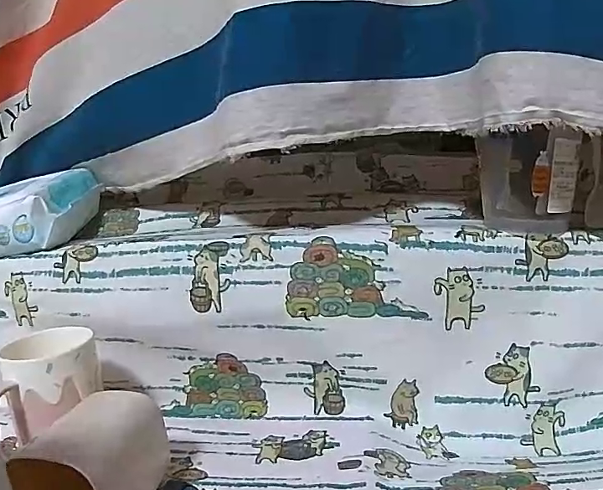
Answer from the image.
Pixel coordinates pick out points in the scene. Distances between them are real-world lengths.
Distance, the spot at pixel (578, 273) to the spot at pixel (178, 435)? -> Just about 35.3 centimeters.
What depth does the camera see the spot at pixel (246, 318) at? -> About 40.7 centimeters.
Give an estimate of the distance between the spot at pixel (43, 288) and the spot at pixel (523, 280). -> Around 41.7 centimeters, point to point.
